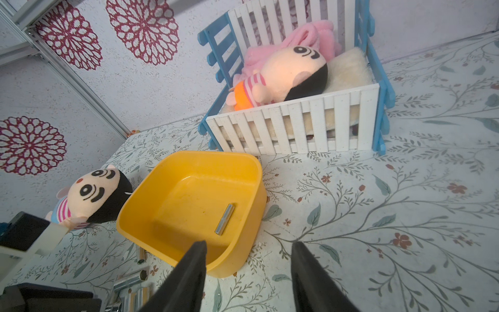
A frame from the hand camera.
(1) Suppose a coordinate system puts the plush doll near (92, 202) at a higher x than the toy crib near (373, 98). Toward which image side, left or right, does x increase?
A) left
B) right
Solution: A
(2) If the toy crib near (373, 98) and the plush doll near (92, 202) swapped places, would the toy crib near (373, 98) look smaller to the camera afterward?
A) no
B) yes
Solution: B
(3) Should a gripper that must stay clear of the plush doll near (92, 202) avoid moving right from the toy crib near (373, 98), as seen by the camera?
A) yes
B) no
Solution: B
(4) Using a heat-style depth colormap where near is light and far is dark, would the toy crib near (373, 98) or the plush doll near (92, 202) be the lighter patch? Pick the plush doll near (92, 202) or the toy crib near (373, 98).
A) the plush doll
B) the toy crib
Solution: B
